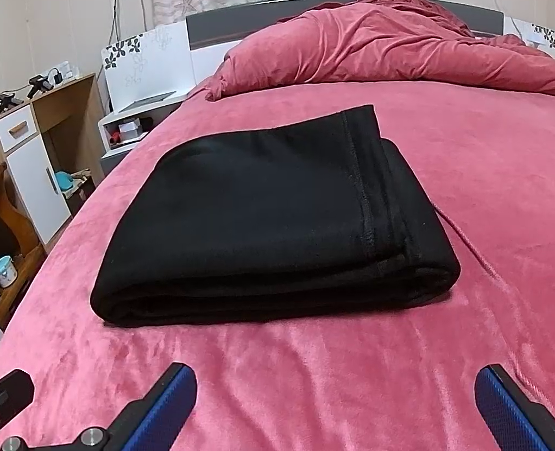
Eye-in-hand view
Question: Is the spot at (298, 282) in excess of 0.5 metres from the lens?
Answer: no

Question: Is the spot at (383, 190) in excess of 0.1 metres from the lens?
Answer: yes

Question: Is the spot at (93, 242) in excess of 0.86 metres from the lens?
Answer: no

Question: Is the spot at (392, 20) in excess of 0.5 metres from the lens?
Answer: yes

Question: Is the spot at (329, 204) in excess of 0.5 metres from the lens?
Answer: no

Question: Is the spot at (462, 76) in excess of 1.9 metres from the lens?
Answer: no

